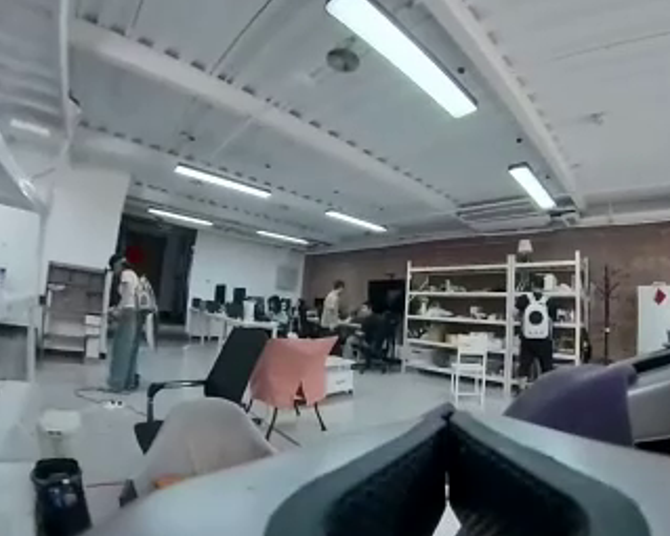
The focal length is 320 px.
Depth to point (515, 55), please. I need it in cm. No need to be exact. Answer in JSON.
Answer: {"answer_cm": 169}
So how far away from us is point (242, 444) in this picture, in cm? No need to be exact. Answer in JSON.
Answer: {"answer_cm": 104}
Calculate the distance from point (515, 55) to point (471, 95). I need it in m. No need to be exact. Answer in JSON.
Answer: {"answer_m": 0.46}
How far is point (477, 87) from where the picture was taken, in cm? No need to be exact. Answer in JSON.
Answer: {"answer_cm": 212}
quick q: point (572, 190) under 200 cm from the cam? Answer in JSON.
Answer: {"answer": false}
